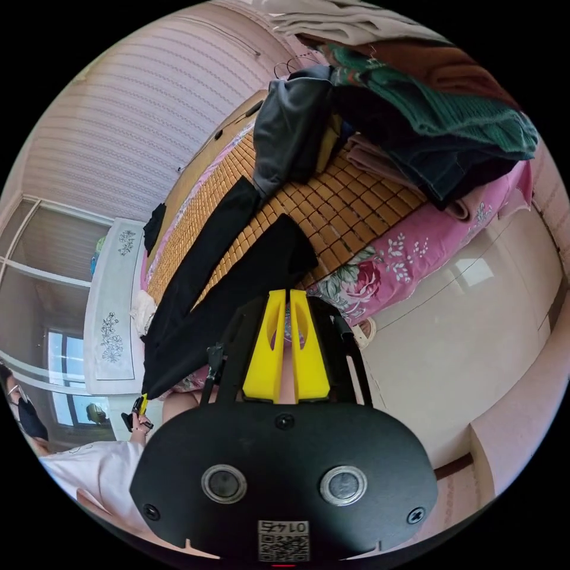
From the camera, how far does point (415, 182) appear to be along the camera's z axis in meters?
0.151

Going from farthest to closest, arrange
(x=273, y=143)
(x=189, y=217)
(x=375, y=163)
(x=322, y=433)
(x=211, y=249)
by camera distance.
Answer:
(x=189, y=217) → (x=211, y=249) → (x=273, y=143) → (x=375, y=163) → (x=322, y=433)

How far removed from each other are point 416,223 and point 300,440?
0.274 meters

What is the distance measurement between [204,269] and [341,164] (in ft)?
1.437

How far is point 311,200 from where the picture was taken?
29.1cm

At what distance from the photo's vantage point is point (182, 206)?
0.845 meters

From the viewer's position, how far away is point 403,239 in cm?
19.6

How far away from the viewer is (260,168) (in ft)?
1.136

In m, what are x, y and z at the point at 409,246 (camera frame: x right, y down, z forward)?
(0.175, -0.064, 0.194)

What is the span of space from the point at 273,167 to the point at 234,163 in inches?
14.68

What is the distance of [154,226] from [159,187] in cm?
58.1

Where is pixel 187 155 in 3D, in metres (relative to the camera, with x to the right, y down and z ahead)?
(-1.027, -1.406, 1.192)

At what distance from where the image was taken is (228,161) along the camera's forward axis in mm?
583

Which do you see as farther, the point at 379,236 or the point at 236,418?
the point at 379,236

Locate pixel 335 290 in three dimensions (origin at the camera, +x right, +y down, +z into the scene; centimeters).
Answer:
(7.4, -0.3, 24.8)

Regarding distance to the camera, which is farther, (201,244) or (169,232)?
(169,232)

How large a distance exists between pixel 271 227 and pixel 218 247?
189 millimetres

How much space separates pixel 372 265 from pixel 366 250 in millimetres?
24

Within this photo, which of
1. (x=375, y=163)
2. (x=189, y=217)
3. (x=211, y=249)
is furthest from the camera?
(x=189, y=217)

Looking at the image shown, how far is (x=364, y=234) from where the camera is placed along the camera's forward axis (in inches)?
8.95

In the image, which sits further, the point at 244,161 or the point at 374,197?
the point at 244,161

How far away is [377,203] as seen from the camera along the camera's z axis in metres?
0.218

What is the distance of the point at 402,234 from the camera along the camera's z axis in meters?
0.196
